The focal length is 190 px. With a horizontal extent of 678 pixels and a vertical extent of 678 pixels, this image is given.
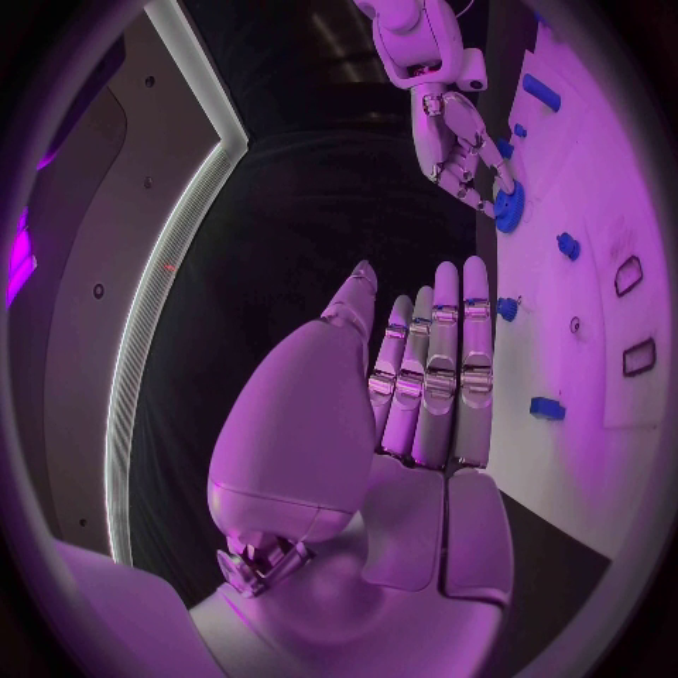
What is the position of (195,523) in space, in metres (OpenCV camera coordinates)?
(-0.627, 0.628, 0.529)

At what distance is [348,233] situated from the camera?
65.8cm

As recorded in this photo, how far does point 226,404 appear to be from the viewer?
2.041 feet

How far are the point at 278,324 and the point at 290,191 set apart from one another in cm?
54.3

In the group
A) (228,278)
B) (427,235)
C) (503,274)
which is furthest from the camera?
(228,278)

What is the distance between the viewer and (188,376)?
27.34 inches

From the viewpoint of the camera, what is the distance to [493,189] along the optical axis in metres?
0.239

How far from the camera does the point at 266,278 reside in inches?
27.62

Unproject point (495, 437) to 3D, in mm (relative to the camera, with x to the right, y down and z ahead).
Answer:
(164, 84, 158)

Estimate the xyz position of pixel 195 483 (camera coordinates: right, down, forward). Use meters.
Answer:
(-0.609, 0.478, 0.572)

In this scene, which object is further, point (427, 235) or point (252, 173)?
point (252, 173)

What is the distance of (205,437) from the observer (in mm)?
612

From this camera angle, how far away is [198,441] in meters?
0.613

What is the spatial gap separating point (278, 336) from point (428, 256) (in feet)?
1.776

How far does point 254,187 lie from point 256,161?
26.1 centimetres

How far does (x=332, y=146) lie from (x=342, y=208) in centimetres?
41.0

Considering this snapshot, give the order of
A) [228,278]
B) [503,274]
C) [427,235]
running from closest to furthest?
[503,274] < [427,235] < [228,278]

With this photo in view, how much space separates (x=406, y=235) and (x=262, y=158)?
103.3 cm

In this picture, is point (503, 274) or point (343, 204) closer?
point (503, 274)

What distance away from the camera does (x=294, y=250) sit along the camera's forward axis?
0.698 metres

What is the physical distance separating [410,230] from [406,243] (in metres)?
0.047

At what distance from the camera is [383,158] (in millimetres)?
703

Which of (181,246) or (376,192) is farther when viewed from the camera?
(181,246)
